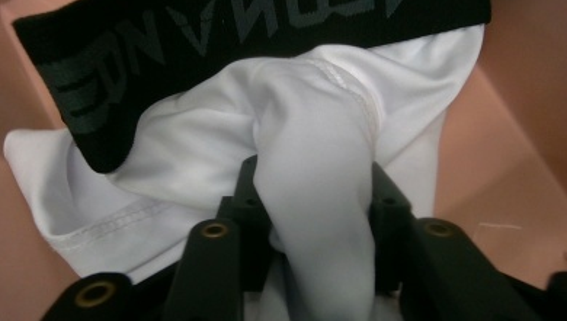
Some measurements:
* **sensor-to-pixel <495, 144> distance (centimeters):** 13.4
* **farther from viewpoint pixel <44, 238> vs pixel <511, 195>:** pixel <511, 195>
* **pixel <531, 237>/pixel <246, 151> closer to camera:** pixel <246, 151>
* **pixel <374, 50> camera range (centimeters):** 12.1
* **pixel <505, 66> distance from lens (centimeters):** 12.4
